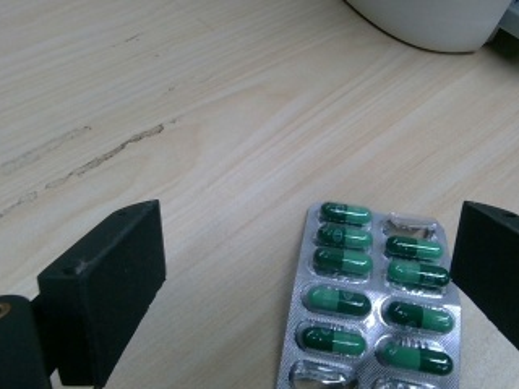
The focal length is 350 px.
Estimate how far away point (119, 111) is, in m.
0.19
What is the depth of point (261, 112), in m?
0.19
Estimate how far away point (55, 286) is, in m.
0.06
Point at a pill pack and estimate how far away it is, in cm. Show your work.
Position in the image: (373, 329)
Edges: (292, 295), (458, 295)
Span in pixels = 458 - 292 = 166 px
Physical span: about 6.1 cm
Distance from the camera = focal length * physical span / span in pixels = 350 * 6.1 / 166 = 12.9 cm
